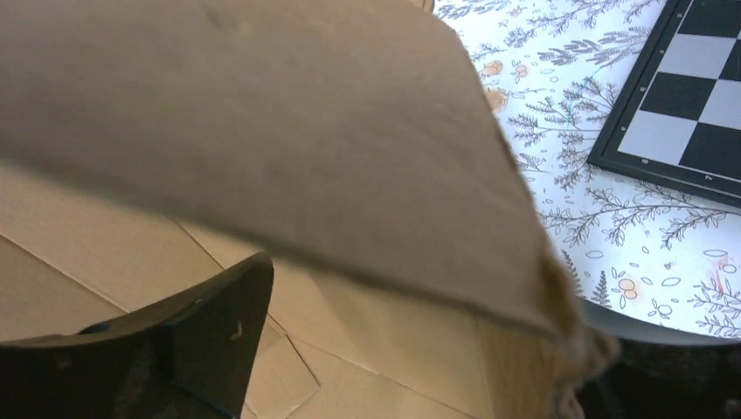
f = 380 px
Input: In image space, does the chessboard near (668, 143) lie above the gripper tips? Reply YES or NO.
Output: YES.
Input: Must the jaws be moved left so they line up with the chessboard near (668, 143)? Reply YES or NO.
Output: NO.
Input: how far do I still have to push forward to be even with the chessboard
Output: 4.6 inches.
